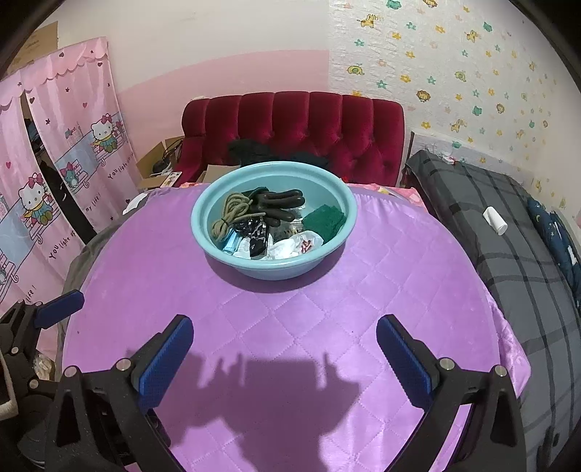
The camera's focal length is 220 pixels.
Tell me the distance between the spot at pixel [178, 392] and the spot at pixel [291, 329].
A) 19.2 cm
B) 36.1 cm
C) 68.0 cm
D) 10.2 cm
A
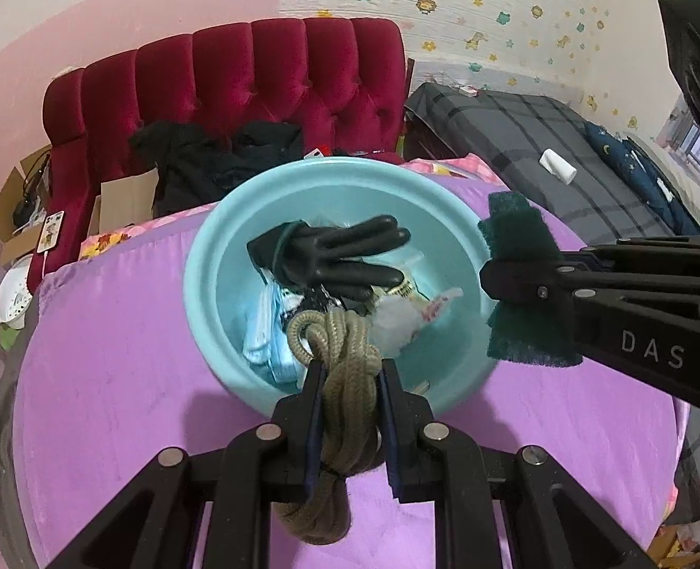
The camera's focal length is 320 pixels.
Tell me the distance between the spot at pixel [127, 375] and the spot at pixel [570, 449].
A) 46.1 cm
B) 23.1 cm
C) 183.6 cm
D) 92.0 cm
A
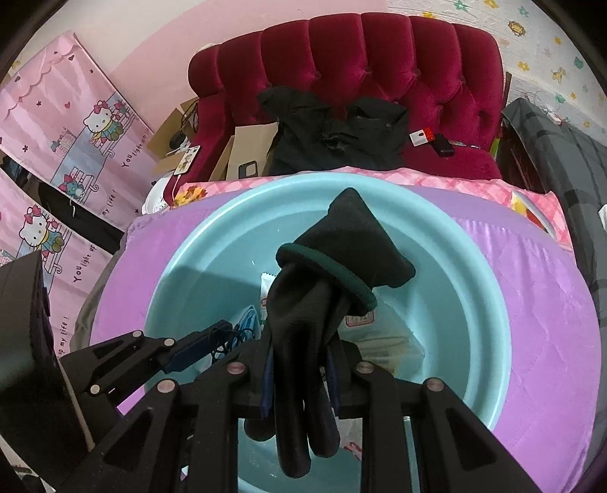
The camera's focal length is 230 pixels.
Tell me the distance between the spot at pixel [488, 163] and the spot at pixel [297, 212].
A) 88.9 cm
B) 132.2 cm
A
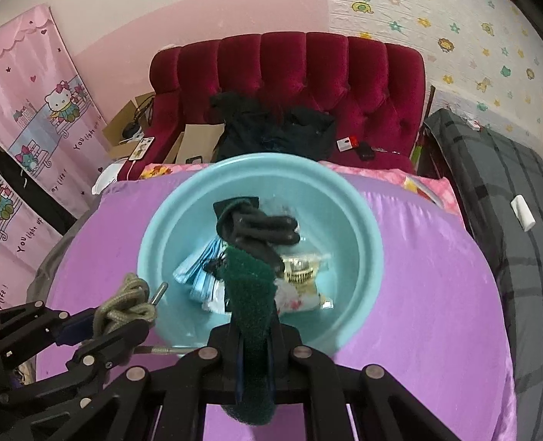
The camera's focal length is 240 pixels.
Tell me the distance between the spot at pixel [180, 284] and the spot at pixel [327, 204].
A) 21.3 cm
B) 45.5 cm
A
